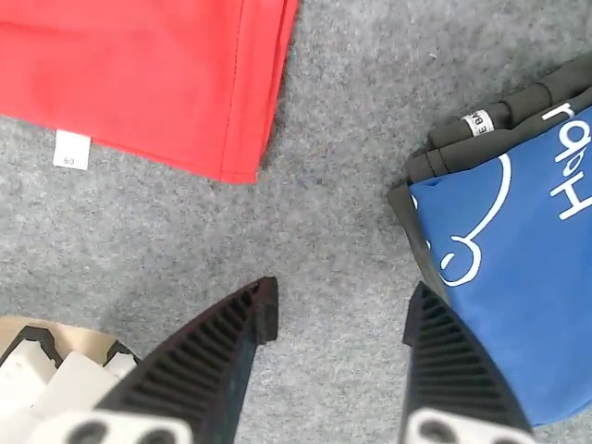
Input: Along the viewing direction, how far away is the folded blue printed shirt at (527, 277)?
Output: About 20.3 centimetres
Input: What's the depth of the spot at (188, 292) in this frame?
Output: About 24.2 centimetres
Input: Next, the distance between the spot at (188, 292) and the folded blue printed shirt at (527, 277).
Output: About 18.0 centimetres
Input: How far does the camera sit from the spot at (277, 56)?
Output: About 19.5 centimetres
